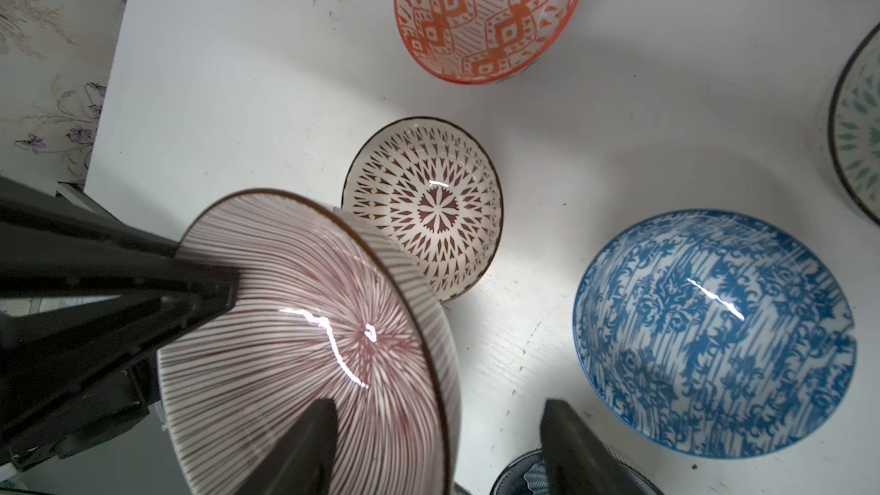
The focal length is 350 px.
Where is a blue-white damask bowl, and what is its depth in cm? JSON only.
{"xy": [715, 342], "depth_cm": 20.8}
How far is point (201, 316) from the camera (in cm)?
12.0
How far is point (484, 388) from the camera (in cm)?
27.1
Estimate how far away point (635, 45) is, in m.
0.230
